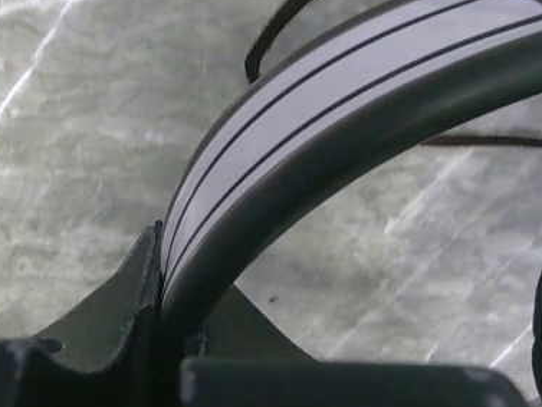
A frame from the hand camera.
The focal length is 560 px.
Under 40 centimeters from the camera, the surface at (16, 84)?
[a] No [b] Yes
b
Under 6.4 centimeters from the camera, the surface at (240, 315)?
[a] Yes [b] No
b
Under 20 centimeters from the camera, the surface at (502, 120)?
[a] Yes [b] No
b
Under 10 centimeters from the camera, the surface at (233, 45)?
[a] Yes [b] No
b
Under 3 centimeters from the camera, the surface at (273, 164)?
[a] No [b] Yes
a
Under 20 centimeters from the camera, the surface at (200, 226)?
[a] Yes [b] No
a
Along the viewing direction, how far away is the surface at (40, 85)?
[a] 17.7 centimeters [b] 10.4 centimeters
a
